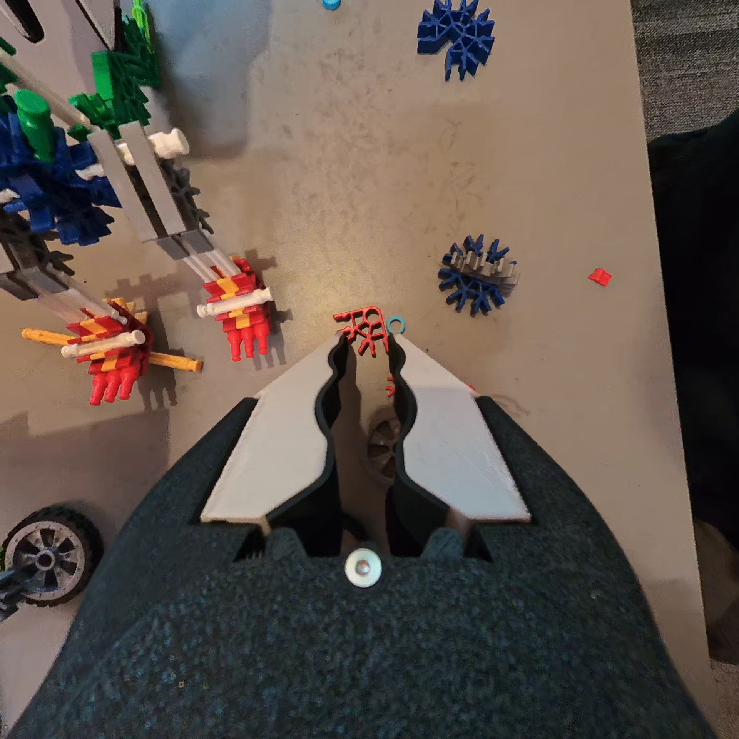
**Tell me how far into the scene the tyred wheel at [45, 556] sits, measured from the camera. Answer in a sentence.**
The camera sees the tyred wheel at [45, 556] at a depth of 15.2 centimeters.

**Estimate how far from the lens the flat red connector at [366, 325] is. Answer in a sentence.**
The range from the camera to the flat red connector at [366, 325] is 15.9 centimeters.

**Which has the larger depth value, point [258, 480] or point [366, 538]? Answer in a sentence.**
Comparing point [258, 480] with point [366, 538], the object at greater depth is point [366, 538].

**Say the depth of the grey hub at [382, 443]. Answer in a sentence.**
In this image, the depth of the grey hub at [382, 443] is roughly 15.4 centimeters.

**Is distance camera to point [384, 413] smaller than 10 centimeters?**
No.

